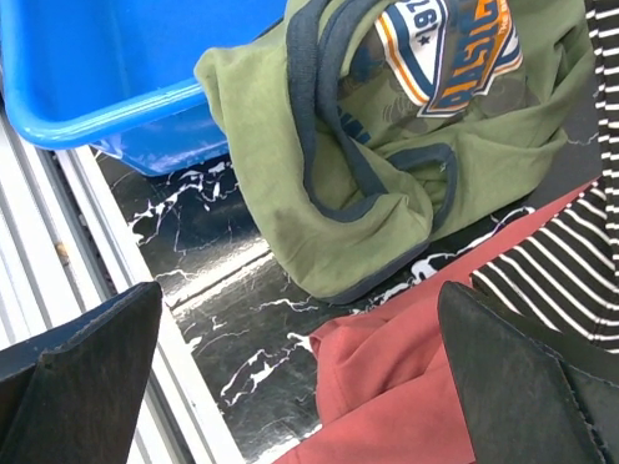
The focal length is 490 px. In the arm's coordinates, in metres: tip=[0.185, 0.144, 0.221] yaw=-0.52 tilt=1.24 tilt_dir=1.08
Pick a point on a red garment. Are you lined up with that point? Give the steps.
Red garment: pixel (389, 458)
Spot straight below the gripper: (330, 356)
Gap right in the image ≈ 0.033 m
Gap up in the image ≈ -0.057 m
Image right, in the arm's axes = (cos(yaw), sin(yaw)) = (cos(-0.52), sin(-0.52)) = (0.868, -0.497)
Image up, in the arm's axes = (-sin(yaw), cos(yaw)) = (0.497, 0.868)
Move = gap right × image right + gap up × image up = 0.033 × (0.868, -0.497) + (-0.057) × (0.497, 0.868) = (0.000, -0.066) m
New position = tip + move = (0.185, 0.144) + (0.000, -0.066) = (0.185, 0.078) m
Distance to move = √(0.000² + (-0.066)²) = 0.066 m
Lined up (within 0.02 m)? 0.066 ≥ 0.02, so no
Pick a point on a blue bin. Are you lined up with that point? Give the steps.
Blue bin: pixel (112, 9)
Spot straight below the gripper: (330, 356)
Gap right in the image ≈ -0.204 m
Gap up in the image ≈ 0.338 m
Image right, in the arm's axes = (cos(yaw), sin(yaw)) = (cos(-0.52), sin(-0.52)) = (0.868, -0.497)
Image up, in the arm's axes = (-sin(yaw), cos(yaw)) = (0.497, 0.868)
Move = gap right × image right + gap up × image up = -0.204 × (0.868, -0.497) + 0.338 × (0.497, 0.868) = (-0.009, 0.395) m
New position = tip + move = (0.185, 0.144) + (-0.009, 0.395) = (0.176, 0.539) m
Distance to move = √((-0.009)² + 0.395²) = 0.395 m
Lined up (within 0.02 m)? 0.395 ≥ 0.02, so no
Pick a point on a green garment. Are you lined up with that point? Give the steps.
Green garment: pixel (397, 111)
Spot straight below the gripper: (330, 356)
Gap right in the image ≈ 0.052 m
Gap up in the image ≈ 0.155 m
Image right, in the arm's axes = (cos(yaw), sin(yaw)) = (cos(-0.52), sin(-0.52)) = (0.868, -0.497)
Image up, in the arm's axes = (-sin(yaw), cos(yaw)) = (0.497, 0.868)
Move = gap right × image right + gap up × image up = 0.052 × (0.868, -0.497) + 0.155 × (0.497, 0.868) = (0.122, 0.109) m
New position = tip + move = (0.185, 0.144) + (0.122, 0.109) = (0.307, 0.253) m
Distance to move = √(0.122² + 0.109²) = 0.164 m
Lined up (within 0.02 m)? 0.164 ≥ 0.02, so no
